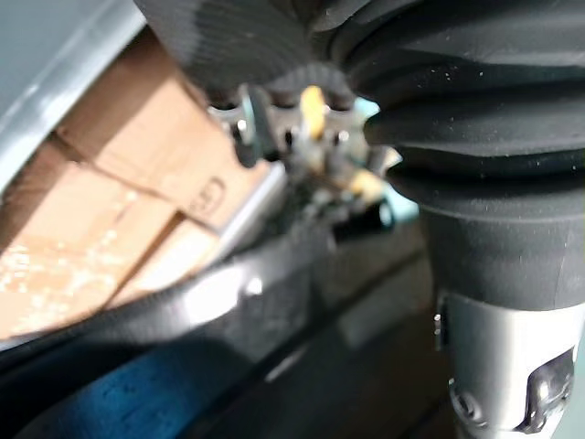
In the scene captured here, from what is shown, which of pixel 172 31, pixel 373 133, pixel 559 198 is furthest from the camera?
pixel 172 31

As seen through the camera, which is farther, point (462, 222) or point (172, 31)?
point (172, 31)

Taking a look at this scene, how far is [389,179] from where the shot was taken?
8.2cm

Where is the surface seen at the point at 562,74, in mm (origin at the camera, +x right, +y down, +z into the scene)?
(48, -28, 51)

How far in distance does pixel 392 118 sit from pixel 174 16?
85mm

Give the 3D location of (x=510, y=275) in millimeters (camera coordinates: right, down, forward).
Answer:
(53, 12, 70)

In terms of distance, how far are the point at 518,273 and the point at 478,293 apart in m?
0.016

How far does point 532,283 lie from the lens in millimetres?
70

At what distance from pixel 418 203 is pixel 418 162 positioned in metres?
0.011

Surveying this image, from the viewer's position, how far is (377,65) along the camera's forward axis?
6.8 cm

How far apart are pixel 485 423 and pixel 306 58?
0.484 ft

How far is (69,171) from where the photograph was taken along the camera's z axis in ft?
0.930

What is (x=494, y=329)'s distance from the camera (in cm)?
8.4

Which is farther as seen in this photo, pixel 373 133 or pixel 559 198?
pixel 373 133

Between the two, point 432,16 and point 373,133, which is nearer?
point 432,16

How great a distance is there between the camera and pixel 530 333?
0.258ft

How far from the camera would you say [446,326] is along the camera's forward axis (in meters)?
0.097

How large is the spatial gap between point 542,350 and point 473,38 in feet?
0.282

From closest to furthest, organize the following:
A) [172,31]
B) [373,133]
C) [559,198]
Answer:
[559,198] < [373,133] < [172,31]

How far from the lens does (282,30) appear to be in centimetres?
9.1

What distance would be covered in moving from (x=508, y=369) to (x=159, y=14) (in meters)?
0.162

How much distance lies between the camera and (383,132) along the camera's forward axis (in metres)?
0.072

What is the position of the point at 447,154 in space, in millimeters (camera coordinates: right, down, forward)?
(33, -17, 64)
